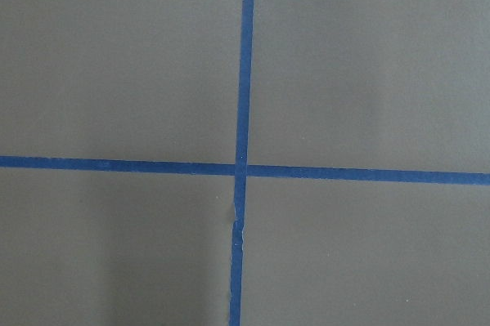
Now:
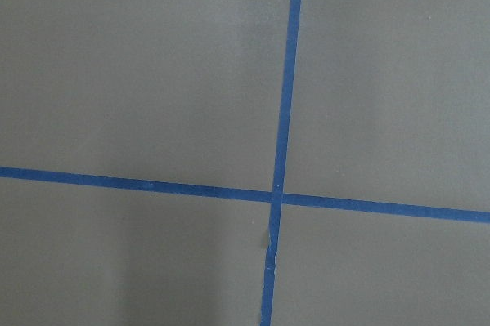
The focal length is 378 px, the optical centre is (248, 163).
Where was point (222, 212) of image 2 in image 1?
[184, 189]
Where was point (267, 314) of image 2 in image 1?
[236, 291]
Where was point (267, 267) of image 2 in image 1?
[235, 243]
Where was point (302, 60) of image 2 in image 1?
[260, 22]
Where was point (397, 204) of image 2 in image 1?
[367, 170]
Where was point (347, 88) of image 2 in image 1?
[309, 49]
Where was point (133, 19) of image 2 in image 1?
out of view
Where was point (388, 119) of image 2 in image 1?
[354, 80]
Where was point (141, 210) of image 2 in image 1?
[98, 191]
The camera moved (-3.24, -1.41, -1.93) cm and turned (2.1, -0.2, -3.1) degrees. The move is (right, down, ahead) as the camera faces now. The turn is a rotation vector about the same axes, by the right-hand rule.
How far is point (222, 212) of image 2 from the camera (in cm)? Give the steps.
In image 1: (184, 189)
Lens distortion: small
Without the rotation = (184, 189) rotated by (-2.1, 0.2, 3.1) degrees = (183, 199)
Disparity in x = 183 - 222 = -39 px
Pixels from centre = 183 - 248 = -65 px
Depth = (focal length * move right - pixels from centre * move ahead) / disparity = (378 * (-3.24) - (-65) * (-1.93)) / (-39) = (-1224.72 - 125.45) / (-39) = -1350.17 / (-39) = 34.6 cm
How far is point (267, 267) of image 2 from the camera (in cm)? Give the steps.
In image 1: (235, 243)
Lens distortion: small
Without the rotation = (235, 243) rotated by (-2.1, 0.2, 3.1) degrees = (231, 257)
Disparity in x = 231 - 267 = -36 px
Pixels from centre = 231 - 248 = -17 px
Depth = (focal length * move right - pixels from centre * move ahead) / disparity = (378 * (-3.24) - (-17) * (-1.93)) / (-36) = (-1224.72 - 32.81) / (-36) = -1257.53 / (-36) = 34.9 cm
